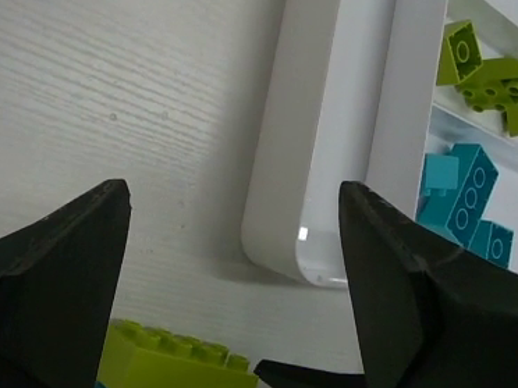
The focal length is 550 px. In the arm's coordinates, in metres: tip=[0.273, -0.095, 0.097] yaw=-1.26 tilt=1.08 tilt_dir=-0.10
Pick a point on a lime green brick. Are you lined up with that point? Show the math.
Lime green brick: pixel (152, 367)
Going straight down, the gripper lands at: (109, 182)
Offset right in the image ≈ 0.006 m
Offset up in the image ≈ -0.069 m
Image right, in the arm's axes = (cos(yaw), sin(yaw)) = (cos(-1.26), sin(-1.26)) = (0.306, -0.952)
Image up, in the arm's axes = (-sin(yaw), cos(yaw)) = (0.952, 0.306)
Move = offset right · image right + offset up · image up = 0.006 · (0.306, -0.952) + (-0.069) · (0.952, 0.306) = (-0.064, -0.027) m
Target = tip + move = (0.273, -0.095) + (-0.064, -0.027) = (0.209, -0.122) m
Length of the move = √((-0.064)² + (-0.027)²) = 0.069 m
Lined up (within 0.02 m)? 0.069 ≥ 0.02, so no
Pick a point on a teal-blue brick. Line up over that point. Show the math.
Teal-blue brick: pixel (451, 216)
Going straight down, the gripper lands at: (109, 182)
Offset right in the image ≈ 0.209 m
Offset up in the image ≈ -0.025 m
Image right, in the arm's axes = (cos(yaw), sin(yaw)) = (cos(-1.26), sin(-1.26)) = (0.306, -0.952)
Image up, in the arm's axes = (-sin(yaw), cos(yaw)) = (0.952, 0.306)
Move = offset right · image right + offset up · image up = 0.209 · (0.306, -0.952) + (-0.025) · (0.952, 0.306) = (0.040, -0.207) m
Target = tip + move = (0.273, -0.095) + (0.040, -0.207) = (0.313, -0.302) m
Length of the move = √(0.040² + (-0.207)²) = 0.211 m
Already lined up (within 0.02 m)? 0.211 ≥ 0.02, so no
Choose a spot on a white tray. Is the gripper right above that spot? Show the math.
White tray: pixel (357, 107)
Going straight down, the gripper lands at: (109, 182)
Offset right in the image ≈ 0.146 m
Offset up in the image ≈ 0.039 m
Image right, in the arm's axes = (cos(yaw), sin(yaw)) = (cos(-1.26), sin(-1.26)) = (0.306, -0.952)
Image up, in the arm's axes = (-sin(yaw), cos(yaw)) = (0.952, 0.306)
Move = offset right · image right + offset up · image up = 0.146 · (0.306, -0.952) + 0.039 · (0.952, 0.306) = (0.082, -0.127) m
Target = tip + move = (0.273, -0.095) + (0.082, -0.127) = (0.355, -0.222) m
Length of the move = √(0.082² + (-0.127)²) = 0.151 m
Lined up (within 0.02 m)? 0.151 ≥ 0.02, so no
